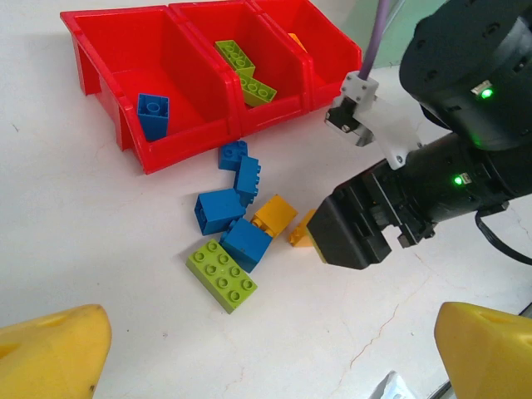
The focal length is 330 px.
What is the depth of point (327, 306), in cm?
33.5
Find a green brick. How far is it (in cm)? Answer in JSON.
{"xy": [228, 283], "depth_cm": 29.1}
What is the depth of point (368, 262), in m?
0.244
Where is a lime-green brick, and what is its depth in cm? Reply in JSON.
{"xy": [258, 93], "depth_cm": 43.7}
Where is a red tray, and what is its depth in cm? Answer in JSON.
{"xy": [155, 50], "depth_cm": 41.6}
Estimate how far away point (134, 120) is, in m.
0.296
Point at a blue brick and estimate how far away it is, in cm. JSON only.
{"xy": [219, 208], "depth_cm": 31.8}
